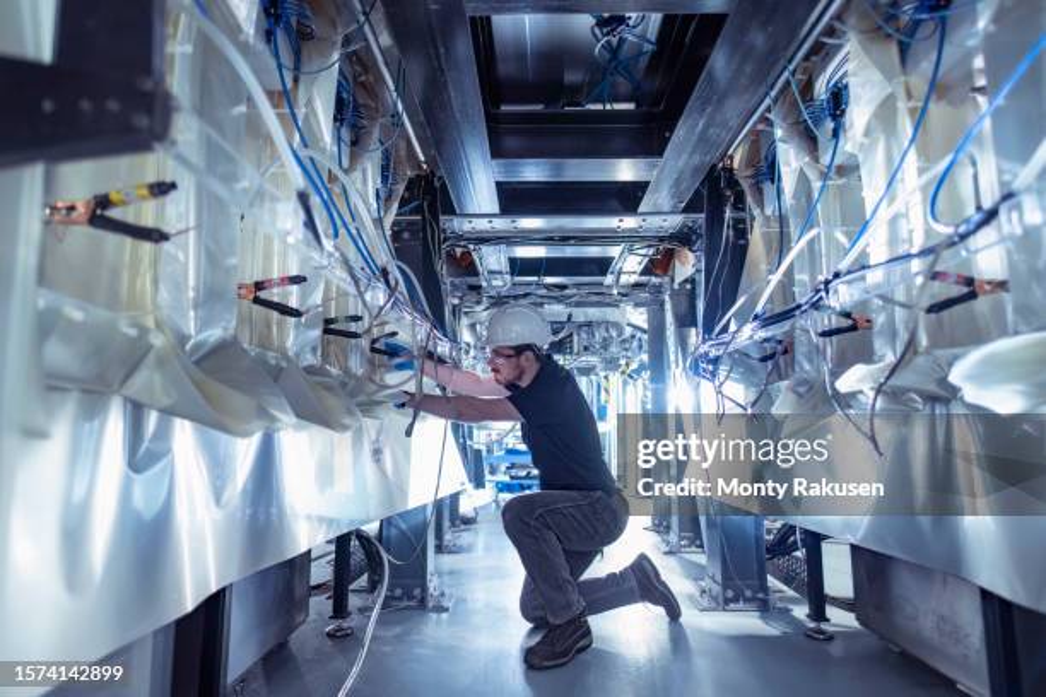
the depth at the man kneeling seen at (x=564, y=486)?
~2.7 meters.
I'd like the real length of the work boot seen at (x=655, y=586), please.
~0.3 meters.
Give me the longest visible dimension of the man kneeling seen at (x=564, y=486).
~1.3 meters.
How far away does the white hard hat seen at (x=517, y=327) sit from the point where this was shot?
~2.9 meters.
